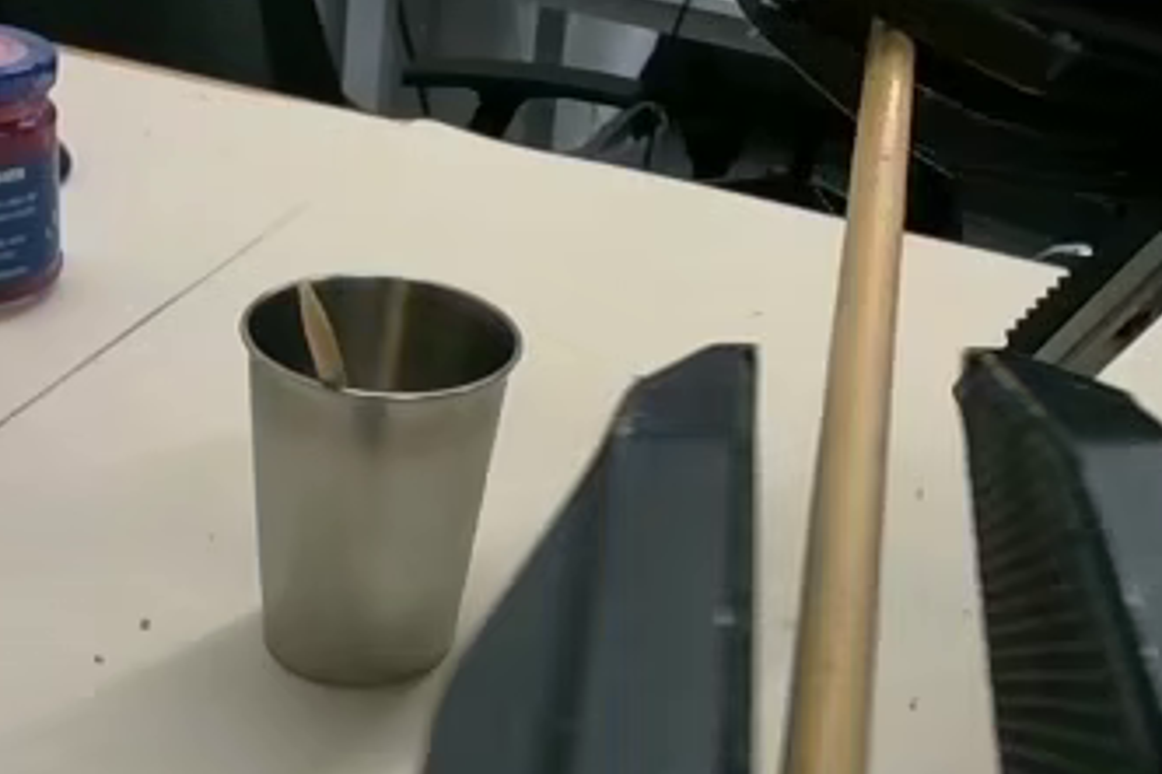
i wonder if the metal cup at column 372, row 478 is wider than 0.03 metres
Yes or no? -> Yes
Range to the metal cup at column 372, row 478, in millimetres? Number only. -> 312
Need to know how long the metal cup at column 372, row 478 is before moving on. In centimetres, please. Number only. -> 10.1
